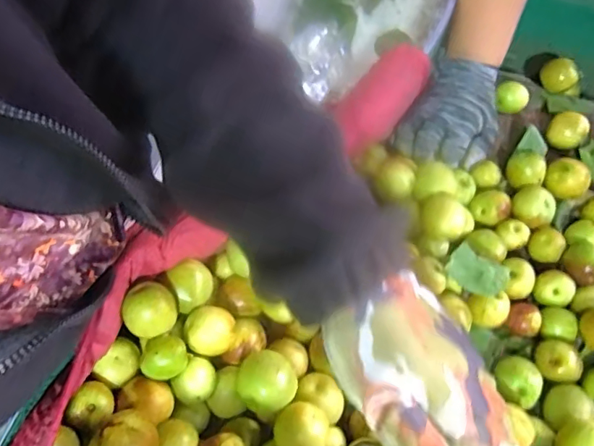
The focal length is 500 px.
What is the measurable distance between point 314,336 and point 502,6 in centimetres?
41.0

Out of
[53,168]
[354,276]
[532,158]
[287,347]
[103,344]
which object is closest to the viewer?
[53,168]

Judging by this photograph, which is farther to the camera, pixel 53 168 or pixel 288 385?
pixel 288 385

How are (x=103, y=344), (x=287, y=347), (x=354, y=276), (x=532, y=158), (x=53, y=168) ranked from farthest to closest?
(x=532, y=158)
(x=287, y=347)
(x=103, y=344)
(x=354, y=276)
(x=53, y=168)

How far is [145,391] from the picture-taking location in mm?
358

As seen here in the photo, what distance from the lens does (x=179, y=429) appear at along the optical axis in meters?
0.360

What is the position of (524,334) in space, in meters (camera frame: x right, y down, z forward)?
(0.200, 0.098, 0.440)

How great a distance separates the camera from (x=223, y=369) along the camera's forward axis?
0.411m

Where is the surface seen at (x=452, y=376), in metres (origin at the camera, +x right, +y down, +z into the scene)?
(0.072, 0.071, 0.232)

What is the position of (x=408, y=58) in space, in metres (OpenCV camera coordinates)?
(0.103, -0.152, 0.463)

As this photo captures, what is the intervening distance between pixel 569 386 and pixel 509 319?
6.9 centimetres

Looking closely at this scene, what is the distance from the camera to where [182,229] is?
1.250 feet

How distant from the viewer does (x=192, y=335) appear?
383 mm

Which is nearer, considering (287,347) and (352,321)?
(352,321)

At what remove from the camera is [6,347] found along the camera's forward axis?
19.8cm

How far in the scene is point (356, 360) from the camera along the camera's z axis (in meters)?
0.239

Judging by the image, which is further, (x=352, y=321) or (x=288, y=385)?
(x=288, y=385)

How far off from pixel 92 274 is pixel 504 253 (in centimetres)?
35.6

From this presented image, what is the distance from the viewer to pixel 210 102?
0.251 meters

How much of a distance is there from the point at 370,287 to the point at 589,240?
323mm

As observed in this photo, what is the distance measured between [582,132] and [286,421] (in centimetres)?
42.5

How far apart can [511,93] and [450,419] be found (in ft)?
1.381

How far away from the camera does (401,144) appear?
511 millimetres
